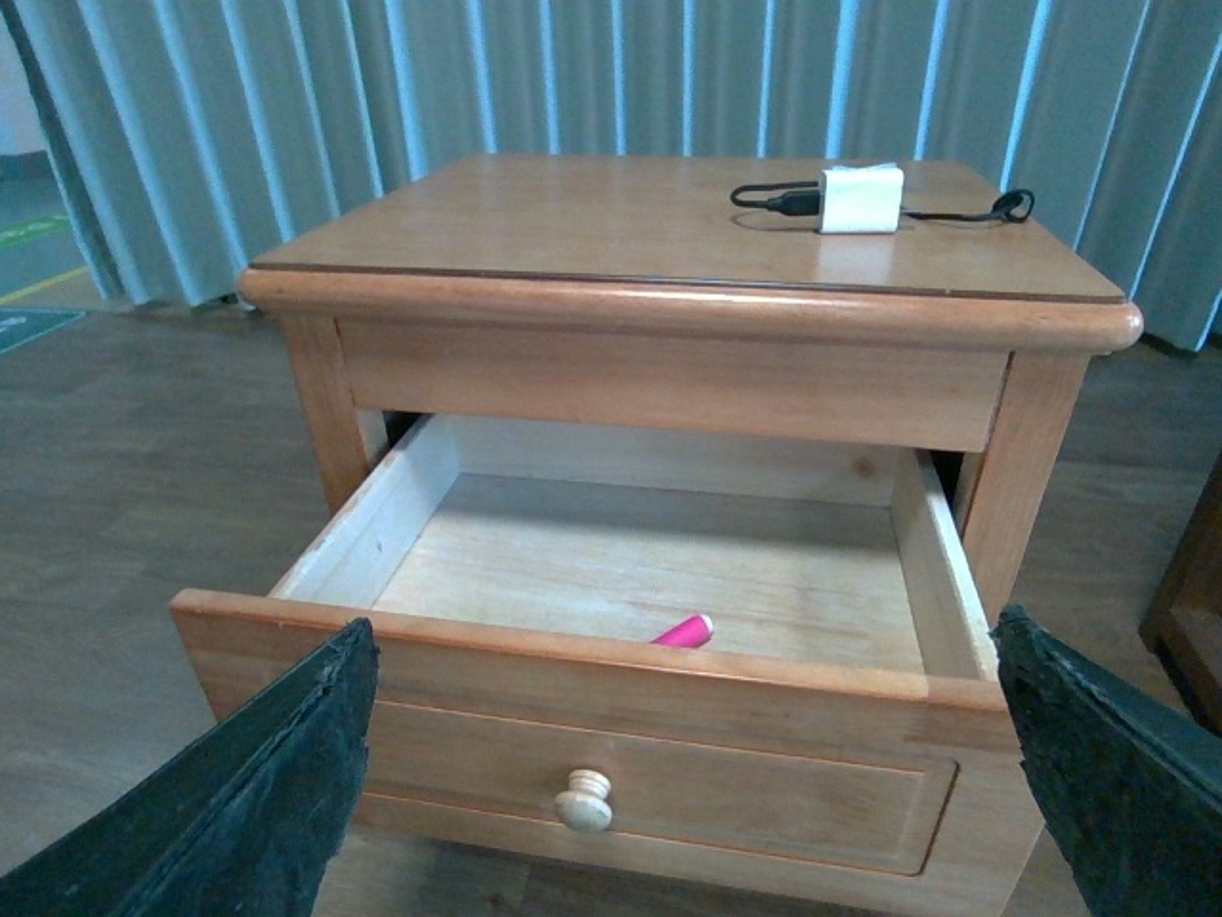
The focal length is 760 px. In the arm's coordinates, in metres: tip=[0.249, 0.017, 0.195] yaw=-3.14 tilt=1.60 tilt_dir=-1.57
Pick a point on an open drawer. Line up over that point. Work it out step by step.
Open drawer: pixel (764, 770)
Where the gripper would land: below the picture
Gap right in the picture ≈ 0.047 m
Gap up in the picture ≈ 0.136 m
Picture right, in the arm's axes = (cos(yaw), sin(yaw)) = (cos(-3.14), sin(-3.14)) = (-1.000, -0.002)
Picture up, in the arm's axes = (-sin(yaw), cos(yaw)) = (0.002, -1.000)
Move = gap right × picture right + gap up × picture up = 0.047 × (-1.000, -0.002) + 0.136 × (0.002, -1.000) = (-0.047, -0.136) m
Target = tip + move = (0.249, 0.017) + (-0.047, -0.136) = (0.202, -0.119) m
Distance to move = √((-0.047)² + (-0.136)²) = 0.144 m
Lined up already (within 0.02 m)? 0.144 ≥ 0.02, so no
